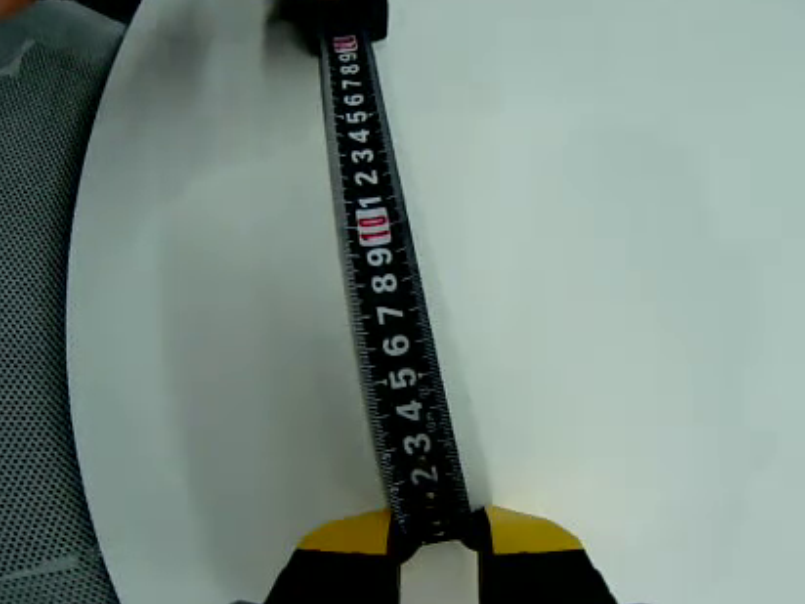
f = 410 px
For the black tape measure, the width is 2.3cm.
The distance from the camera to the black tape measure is 11.7cm.
